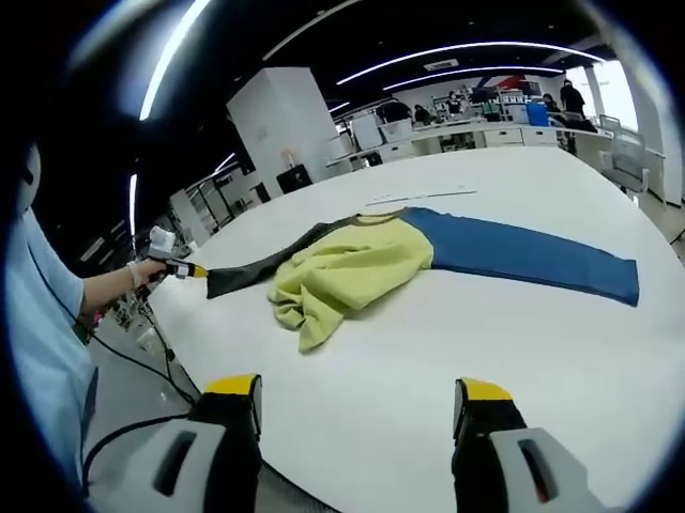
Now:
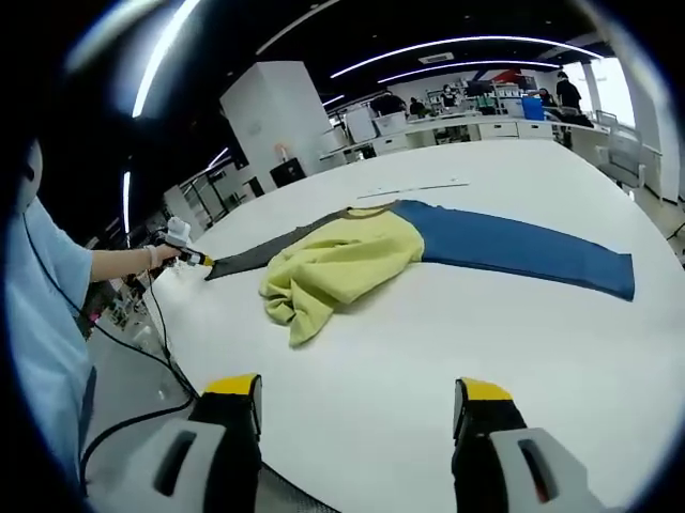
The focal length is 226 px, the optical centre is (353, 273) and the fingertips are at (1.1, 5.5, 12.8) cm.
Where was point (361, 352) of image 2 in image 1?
[371, 357]
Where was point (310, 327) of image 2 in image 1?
[320, 333]
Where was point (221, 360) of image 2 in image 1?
[228, 364]
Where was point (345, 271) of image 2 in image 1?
[355, 278]
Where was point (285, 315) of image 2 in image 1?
[294, 321]
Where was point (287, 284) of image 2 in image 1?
[297, 290]
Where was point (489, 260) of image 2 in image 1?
[498, 267]
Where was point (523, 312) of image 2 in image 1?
[530, 318]
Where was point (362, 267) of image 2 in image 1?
[372, 274]
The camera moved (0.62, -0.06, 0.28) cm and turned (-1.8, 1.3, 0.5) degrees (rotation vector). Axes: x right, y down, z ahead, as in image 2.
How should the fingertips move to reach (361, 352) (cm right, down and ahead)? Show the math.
In image 1: (371, 357)
Lens distortion: small
Corrected for the turn = (371, 357) rotated by (1.8, -1.3, -0.5) degrees = (366, 349)
Shift in x = 366 - 361 = 5 px, too small to triangulate
Estimated depth ≈ 20.0 cm
Right of the camera ≈ 0.7 cm
Down from the camera ≈ 7.3 cm
Offset = (right, down, depth) - fingertips = (0.7, 7.3, 20.0) - (1.1, 5.5, 12.8) = (-0.4, 1.8, 7.2) cm
Between the fingers? no
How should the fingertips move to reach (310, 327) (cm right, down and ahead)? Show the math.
In image 1: (320, 333)
Lens distortion: small
Corrected for the turn = (320, 333) rotated by (1.8, -1.3, -0.5) degrees = (316, 326)
Shift in x = 316 - 310 = 6 px, too small to triangulate
Estimated depth ≈ 24.7 cm
Right of the camera ≈ -4.9 cm
Down from the camera ≈ 6.1 cm
Offset = (right, down, depth) - fingertips = (-4.9, 6.1, 24.7) - (1.1, 5.5, 12.8) = (-6.0, 0.6, 11.9) cm
Between the fingers? no
